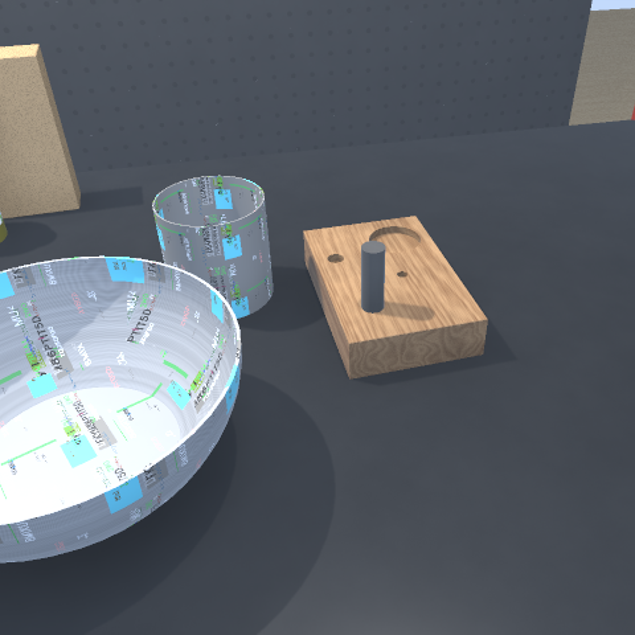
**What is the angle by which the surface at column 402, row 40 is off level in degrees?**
90

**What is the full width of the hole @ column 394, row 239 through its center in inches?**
1.8

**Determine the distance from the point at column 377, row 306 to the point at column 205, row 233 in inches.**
5.4

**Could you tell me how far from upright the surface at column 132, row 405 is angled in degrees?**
90

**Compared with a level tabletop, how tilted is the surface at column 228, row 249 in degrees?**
90

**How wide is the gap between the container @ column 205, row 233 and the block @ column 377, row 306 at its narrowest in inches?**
1.3

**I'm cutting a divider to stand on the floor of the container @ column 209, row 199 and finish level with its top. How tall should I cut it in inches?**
3.3

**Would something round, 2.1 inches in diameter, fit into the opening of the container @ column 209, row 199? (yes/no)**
Yes

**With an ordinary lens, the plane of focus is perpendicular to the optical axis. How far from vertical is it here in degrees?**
37

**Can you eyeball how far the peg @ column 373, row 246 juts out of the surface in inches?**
2.0

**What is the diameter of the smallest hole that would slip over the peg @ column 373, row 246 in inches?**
0.7

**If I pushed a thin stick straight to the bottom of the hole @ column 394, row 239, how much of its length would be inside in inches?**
0.3

